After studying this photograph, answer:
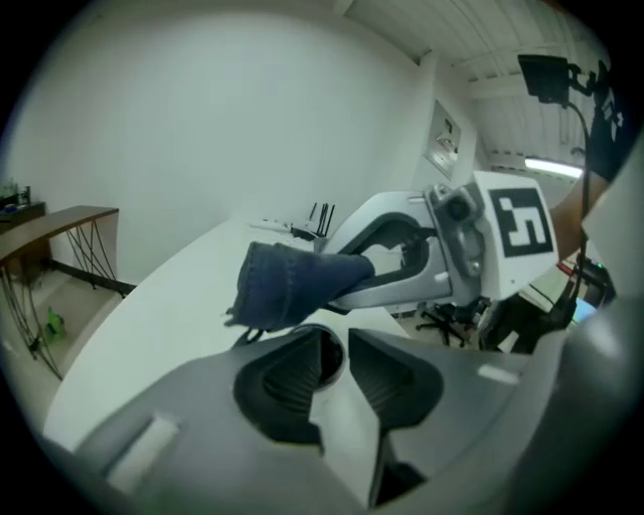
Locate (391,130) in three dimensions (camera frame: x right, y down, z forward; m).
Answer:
(0.490, -0.966, 0.918)

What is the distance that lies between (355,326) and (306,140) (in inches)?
40.06

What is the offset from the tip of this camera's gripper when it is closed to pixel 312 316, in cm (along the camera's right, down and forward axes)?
(-4.1, 7.5, 19.3)

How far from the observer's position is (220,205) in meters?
0.787

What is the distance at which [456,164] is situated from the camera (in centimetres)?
101.1

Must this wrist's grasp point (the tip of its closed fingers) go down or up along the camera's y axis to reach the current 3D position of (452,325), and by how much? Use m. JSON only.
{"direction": "down", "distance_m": 0.728}

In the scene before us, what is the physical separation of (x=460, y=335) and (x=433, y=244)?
1961mm

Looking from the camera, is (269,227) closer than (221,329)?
No

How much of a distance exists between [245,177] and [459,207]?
3.284 ft

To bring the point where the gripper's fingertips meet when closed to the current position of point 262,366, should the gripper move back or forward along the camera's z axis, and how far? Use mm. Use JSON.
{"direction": "back", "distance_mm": 68}

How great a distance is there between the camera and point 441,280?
0.111 m

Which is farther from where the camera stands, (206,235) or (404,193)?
(206,235)

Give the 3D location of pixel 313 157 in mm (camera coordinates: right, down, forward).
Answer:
(-94, -623, 861)

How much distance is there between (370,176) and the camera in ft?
3.394

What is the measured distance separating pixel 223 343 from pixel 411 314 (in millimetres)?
1897

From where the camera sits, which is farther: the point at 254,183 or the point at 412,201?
the point at 254,183

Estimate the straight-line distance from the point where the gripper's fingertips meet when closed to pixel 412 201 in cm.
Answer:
12.2

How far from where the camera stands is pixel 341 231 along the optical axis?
0.121 m

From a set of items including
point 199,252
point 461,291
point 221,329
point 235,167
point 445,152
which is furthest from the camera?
point 445,152

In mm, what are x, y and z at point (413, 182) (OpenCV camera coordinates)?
(602, -518, 933)

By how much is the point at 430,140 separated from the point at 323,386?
1.438 metres

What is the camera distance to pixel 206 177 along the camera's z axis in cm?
69.1

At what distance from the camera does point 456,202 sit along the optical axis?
105mm

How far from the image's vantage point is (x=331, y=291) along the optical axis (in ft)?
0.337

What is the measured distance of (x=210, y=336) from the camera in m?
0.183

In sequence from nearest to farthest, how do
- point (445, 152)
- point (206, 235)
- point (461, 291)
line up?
1. point (461, 291)
2. point (206, 235)
3. point (445, 152)

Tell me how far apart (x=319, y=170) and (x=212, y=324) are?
0.980m
